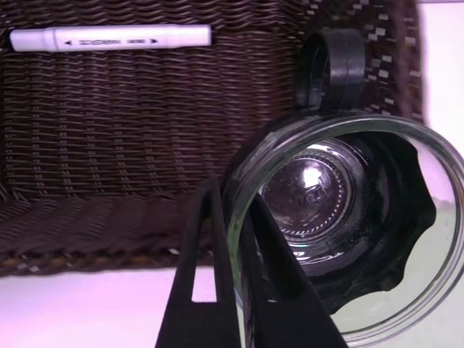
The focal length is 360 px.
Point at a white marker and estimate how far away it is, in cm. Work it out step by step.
Pixel: (110, 38)
Edges: (10, 41), (211, 34)
Apparent size = √((211 - 10)² + (41 - 34)²) = 201 px
Actual size ≈ 15.2 cm
Depth = focal length · actual size / apparent size = 360 · 15.2 / 201 = 27.2 cm
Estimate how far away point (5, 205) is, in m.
0.254
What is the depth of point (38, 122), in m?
0.279
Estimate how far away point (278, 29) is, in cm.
28.4
